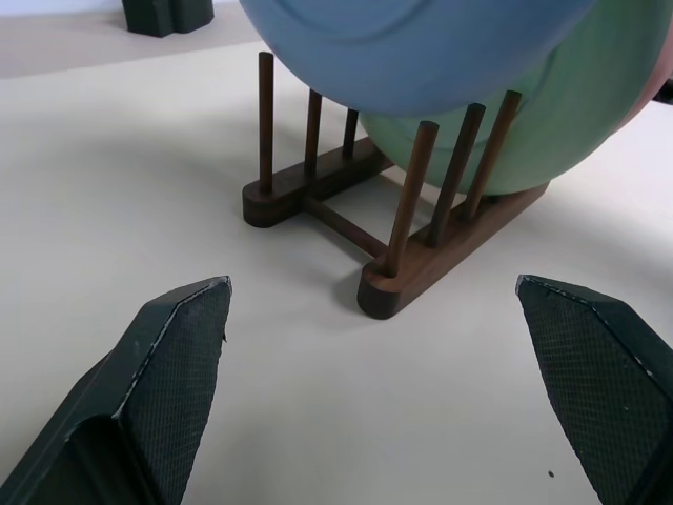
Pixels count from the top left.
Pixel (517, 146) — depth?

22.1 centimeters.

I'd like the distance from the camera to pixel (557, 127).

20.6 centimeters.

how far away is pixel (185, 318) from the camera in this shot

7.5 centimeters.

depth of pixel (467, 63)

14.7 centimeters.

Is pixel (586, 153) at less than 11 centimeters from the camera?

No.

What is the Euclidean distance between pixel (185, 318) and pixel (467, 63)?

13.0 centimeters.

